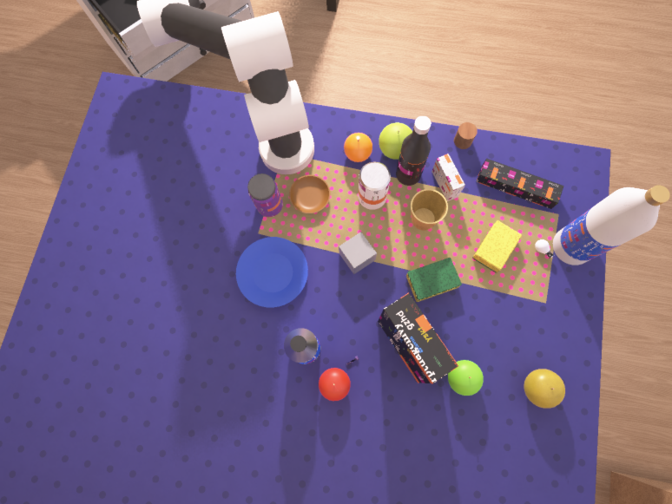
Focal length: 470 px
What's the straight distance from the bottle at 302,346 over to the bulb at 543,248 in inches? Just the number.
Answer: 22.5
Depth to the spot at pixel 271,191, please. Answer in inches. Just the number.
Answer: 39.1
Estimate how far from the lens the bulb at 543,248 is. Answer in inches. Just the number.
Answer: 40.8
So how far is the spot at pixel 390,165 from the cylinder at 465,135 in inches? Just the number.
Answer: 7.2
